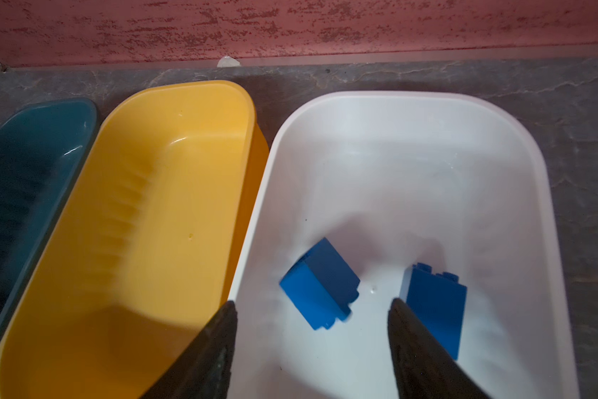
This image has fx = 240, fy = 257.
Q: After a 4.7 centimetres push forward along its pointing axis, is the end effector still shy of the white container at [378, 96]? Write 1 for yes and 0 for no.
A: 1
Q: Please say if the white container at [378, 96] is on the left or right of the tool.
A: Right.
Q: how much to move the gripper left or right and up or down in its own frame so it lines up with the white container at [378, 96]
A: Right: 5.2 centimetres; up: 5.9 centimetres.
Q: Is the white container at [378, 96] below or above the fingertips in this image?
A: Above.
